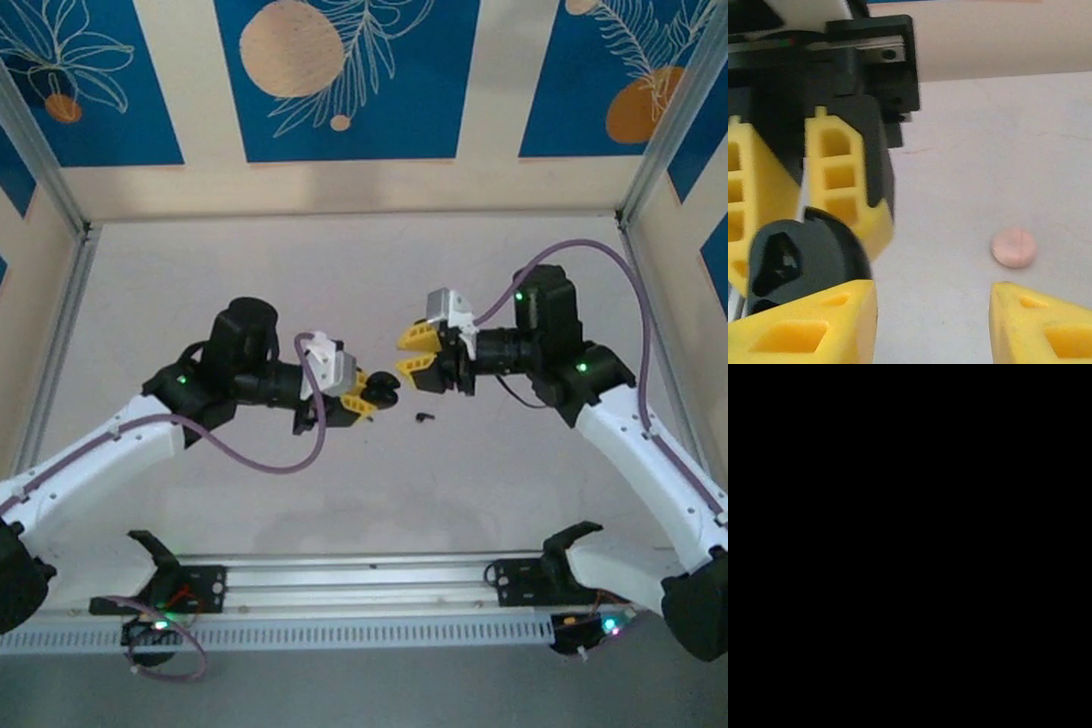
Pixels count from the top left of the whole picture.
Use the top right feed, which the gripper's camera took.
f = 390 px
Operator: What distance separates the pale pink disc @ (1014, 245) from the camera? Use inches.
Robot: 17.1
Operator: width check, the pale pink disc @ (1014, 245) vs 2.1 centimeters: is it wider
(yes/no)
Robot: yes
